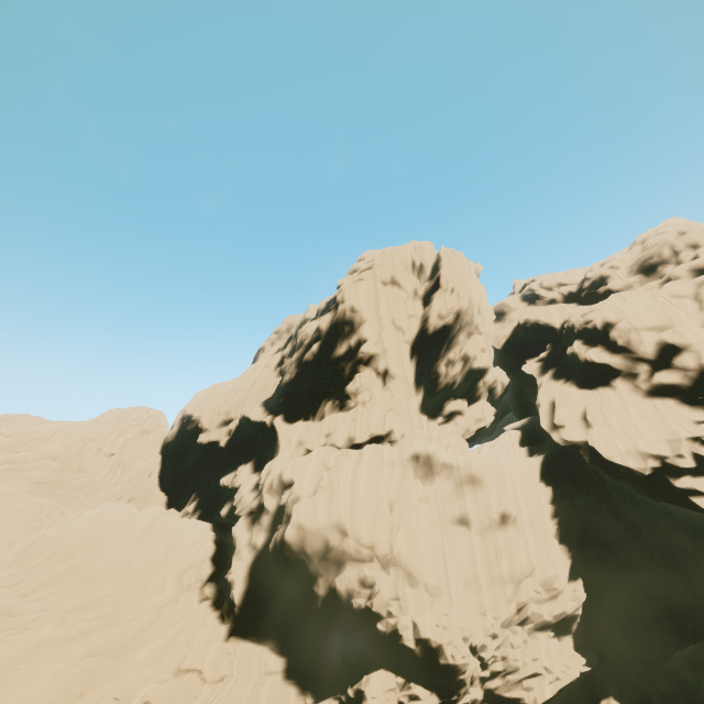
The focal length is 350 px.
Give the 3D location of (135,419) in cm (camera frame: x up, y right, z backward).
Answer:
(-930, -2972, -4841)

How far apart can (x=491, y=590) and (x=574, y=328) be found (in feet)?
86.8

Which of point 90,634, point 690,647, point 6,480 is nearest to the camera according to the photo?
point 690,647

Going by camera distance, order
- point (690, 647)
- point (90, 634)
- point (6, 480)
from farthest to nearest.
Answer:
point (6, 480), point (90, 634), point (690, 647)

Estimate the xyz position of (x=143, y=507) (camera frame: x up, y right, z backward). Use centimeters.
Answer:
(-1788, -2395, -4044)

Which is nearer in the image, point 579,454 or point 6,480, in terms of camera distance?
point 579,454

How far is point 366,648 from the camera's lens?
20875mm

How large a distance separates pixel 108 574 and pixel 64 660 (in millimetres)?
6176

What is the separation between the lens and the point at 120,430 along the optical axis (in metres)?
45.7

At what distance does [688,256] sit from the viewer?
111 ft

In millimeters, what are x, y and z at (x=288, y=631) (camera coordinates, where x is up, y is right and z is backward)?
(-18255, -4124, -22953)

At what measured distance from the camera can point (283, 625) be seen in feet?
75.7

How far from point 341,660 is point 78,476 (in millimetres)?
34863

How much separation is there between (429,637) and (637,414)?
19.5m

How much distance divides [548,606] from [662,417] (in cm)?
1377

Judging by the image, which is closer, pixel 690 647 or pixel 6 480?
pixel 690 647

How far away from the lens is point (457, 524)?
23547 millimetres

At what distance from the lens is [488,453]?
25.2 meters

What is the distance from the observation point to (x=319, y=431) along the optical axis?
29.1 meters

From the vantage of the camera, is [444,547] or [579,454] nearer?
[444,547]

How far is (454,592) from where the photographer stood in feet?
70.4

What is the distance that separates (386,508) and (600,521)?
1379 centimetres

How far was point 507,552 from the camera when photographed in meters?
21.9
